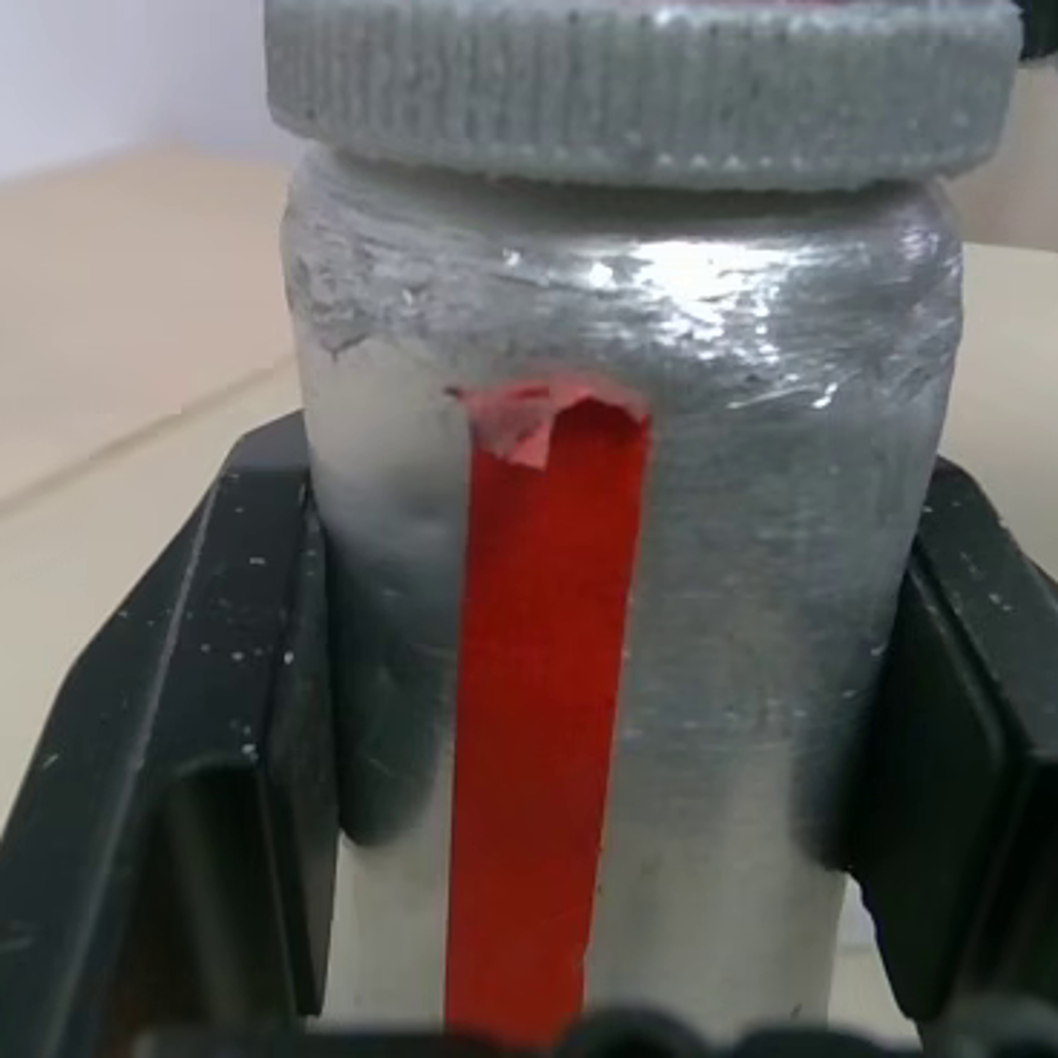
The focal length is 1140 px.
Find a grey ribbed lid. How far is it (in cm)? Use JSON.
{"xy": [562, 67], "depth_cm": 5.6}
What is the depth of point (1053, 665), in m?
0.064
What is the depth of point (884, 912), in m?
0.072
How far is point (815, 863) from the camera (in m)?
0.075
